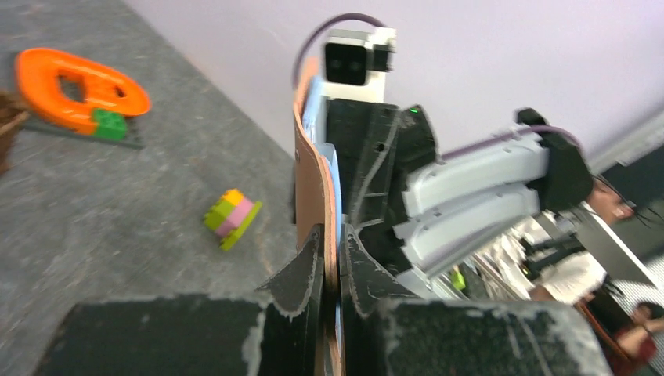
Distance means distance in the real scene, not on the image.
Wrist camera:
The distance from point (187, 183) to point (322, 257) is 44 cm.
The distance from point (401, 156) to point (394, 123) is 10 cm.
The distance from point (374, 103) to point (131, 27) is 61 cm.
